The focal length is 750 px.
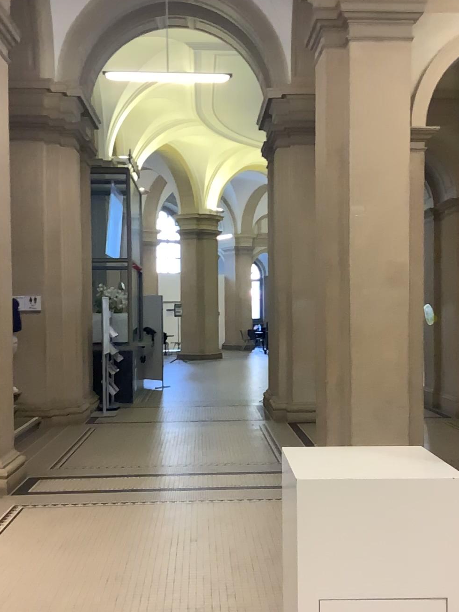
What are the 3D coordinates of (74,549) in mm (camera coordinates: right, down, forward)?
(-983, 1545, 4736)

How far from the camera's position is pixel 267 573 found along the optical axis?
432cm

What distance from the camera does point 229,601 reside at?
13.0 feet

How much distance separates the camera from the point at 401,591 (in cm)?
256

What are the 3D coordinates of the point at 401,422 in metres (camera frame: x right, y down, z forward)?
(0.73, 0.50, 3.17)

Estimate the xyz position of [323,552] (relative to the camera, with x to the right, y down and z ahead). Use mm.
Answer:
(326, 850, 2556)

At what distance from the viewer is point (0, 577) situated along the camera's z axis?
4315 mm

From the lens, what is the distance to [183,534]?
4.94 meters

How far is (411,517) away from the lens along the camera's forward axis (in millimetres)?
2563

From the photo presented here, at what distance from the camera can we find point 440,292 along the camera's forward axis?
3.31 metres

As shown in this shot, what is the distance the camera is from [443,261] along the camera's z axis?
10.8 feet

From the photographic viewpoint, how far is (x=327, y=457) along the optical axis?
8.99ft
